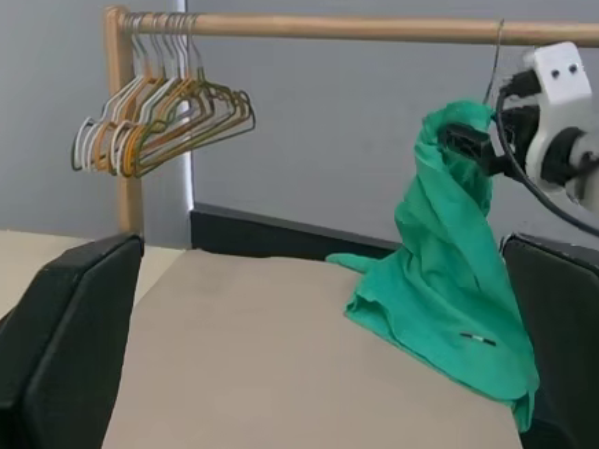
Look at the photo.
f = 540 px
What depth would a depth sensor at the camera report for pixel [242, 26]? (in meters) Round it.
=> about 0.66 m
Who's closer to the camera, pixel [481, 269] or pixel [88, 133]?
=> pixel [481, 269]
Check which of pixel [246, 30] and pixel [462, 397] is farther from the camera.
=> pixel [246, 30]
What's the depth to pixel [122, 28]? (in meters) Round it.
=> about 0.68 m
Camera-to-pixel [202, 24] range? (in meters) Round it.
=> about 0.66 m
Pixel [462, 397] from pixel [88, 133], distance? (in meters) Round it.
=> about 0.50 m
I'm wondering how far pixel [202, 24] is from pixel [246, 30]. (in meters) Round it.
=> about 0.06 m
